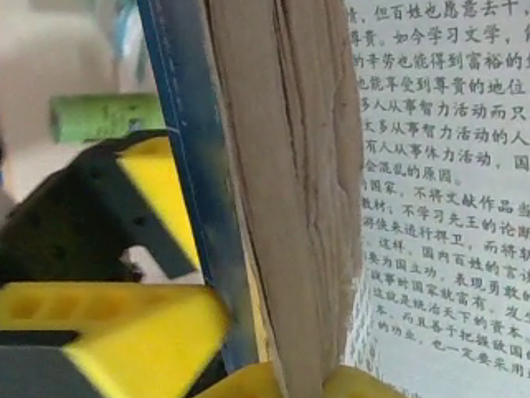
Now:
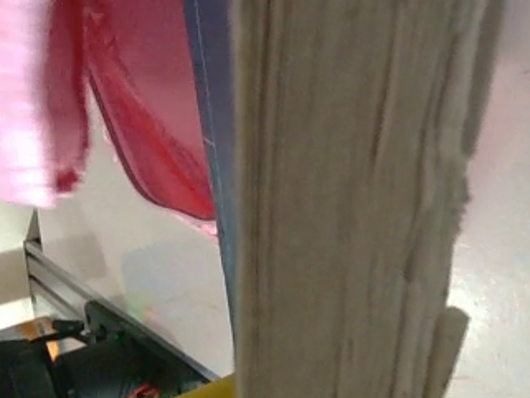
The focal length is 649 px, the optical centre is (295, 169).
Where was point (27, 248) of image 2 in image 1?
hidden
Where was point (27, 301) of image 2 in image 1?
hidden
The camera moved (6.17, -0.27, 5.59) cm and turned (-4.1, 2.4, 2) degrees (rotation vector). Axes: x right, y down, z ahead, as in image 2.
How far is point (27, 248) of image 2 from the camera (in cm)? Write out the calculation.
In image 1: hidden, so can't triangulate
Depth by eye ≈ 80.3 cm
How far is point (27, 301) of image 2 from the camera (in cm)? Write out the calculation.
In image 1: hidden, so can't triangulate
Depth by eye ≈ 82.5 cm
